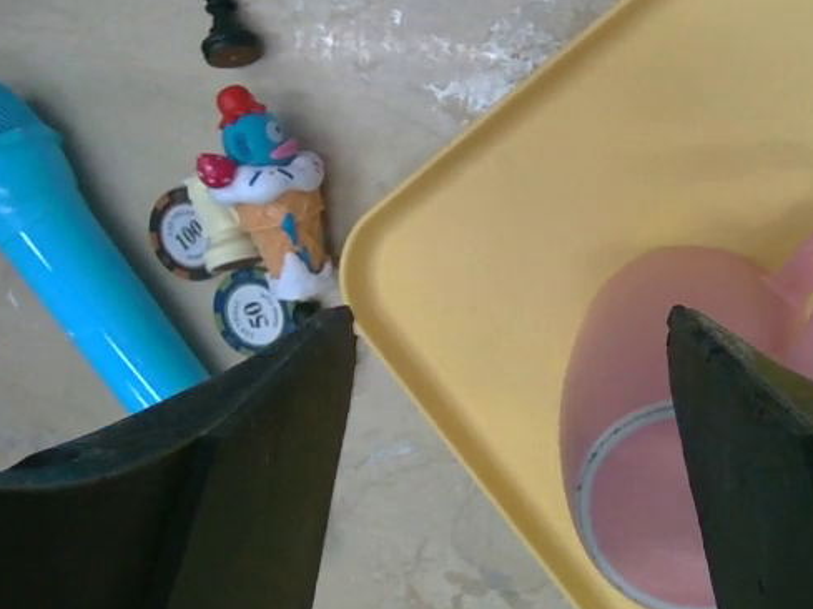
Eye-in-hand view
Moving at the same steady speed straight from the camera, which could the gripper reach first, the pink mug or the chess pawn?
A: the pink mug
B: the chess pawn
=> A: the pink mug
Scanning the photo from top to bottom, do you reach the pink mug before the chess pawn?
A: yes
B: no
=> B: no
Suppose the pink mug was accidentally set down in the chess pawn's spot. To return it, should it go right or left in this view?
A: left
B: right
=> B: right
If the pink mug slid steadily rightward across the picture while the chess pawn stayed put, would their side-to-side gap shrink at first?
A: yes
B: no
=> B: no
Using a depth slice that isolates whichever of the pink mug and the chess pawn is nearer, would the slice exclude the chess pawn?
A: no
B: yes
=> B: yes
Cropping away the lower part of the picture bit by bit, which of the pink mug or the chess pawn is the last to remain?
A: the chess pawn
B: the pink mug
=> A: the chess pawn
